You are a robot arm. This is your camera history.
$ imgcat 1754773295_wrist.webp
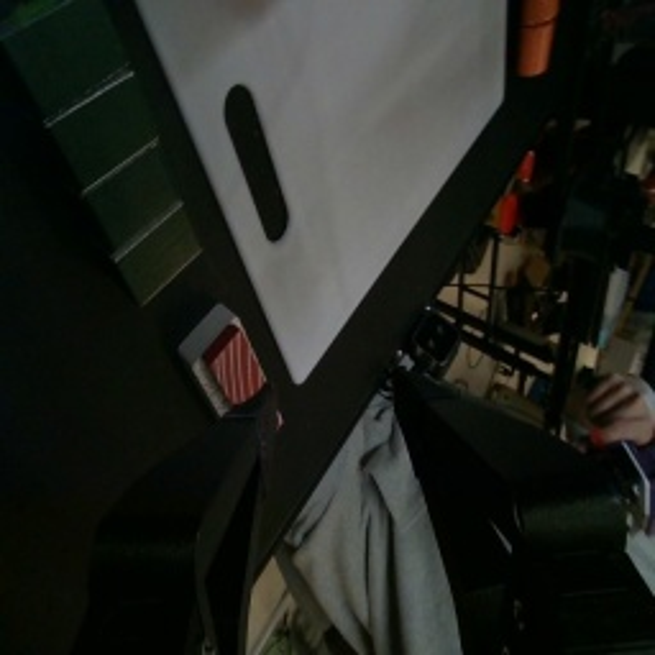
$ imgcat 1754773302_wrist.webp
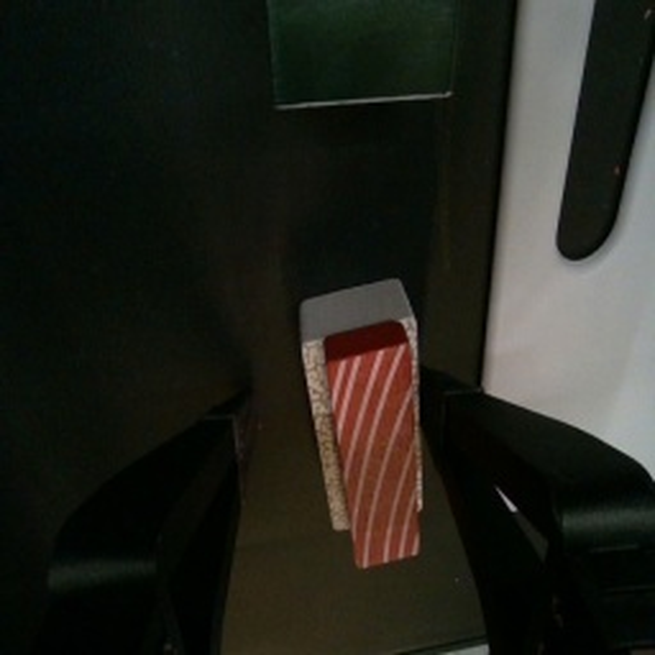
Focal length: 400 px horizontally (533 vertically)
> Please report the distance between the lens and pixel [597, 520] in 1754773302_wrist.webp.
7.2 centimetres
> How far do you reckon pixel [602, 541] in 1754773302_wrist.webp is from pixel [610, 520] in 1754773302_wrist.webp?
0.3 centimetres
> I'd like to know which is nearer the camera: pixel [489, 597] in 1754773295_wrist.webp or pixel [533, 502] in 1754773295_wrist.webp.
Pixel [533, 502] in 1754773295_wrist.webp
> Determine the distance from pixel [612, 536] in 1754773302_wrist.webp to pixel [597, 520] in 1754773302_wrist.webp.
0.4 centimetres
